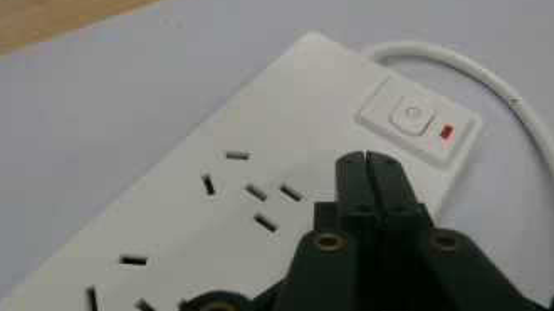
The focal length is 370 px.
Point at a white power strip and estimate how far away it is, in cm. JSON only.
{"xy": [200, 231], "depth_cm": 10.9}
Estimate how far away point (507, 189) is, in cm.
15.2
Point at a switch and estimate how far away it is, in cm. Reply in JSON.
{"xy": [415, 111], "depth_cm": 13.6}
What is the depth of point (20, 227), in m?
0.13
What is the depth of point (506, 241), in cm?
13.9
